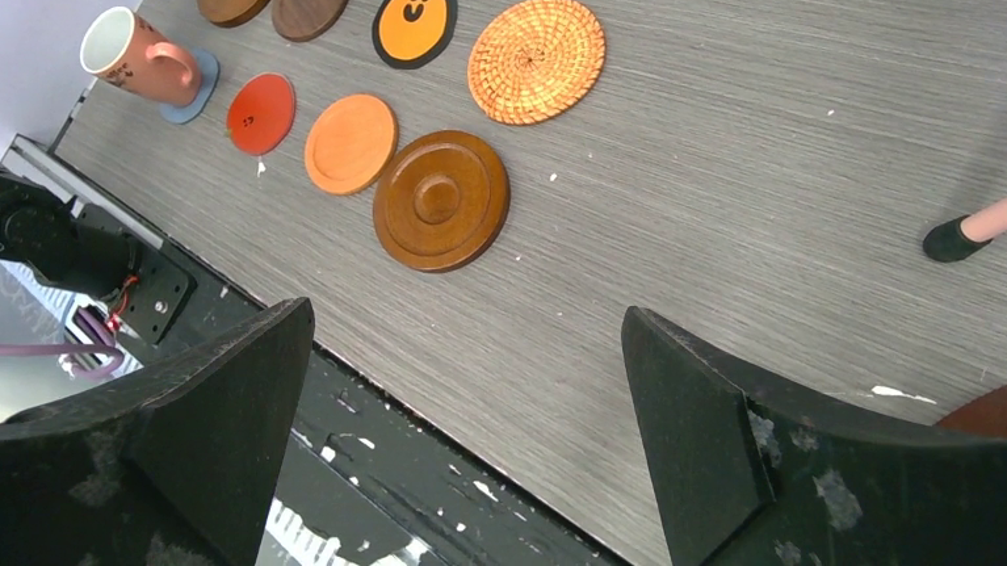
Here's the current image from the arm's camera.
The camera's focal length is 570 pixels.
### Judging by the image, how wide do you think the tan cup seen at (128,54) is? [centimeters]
About 6.1 centimeters, judging by the image.

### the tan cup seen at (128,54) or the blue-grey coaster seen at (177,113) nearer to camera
The tan cup is nearer.

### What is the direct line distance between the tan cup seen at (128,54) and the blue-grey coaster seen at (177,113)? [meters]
I get 0.089 meters.

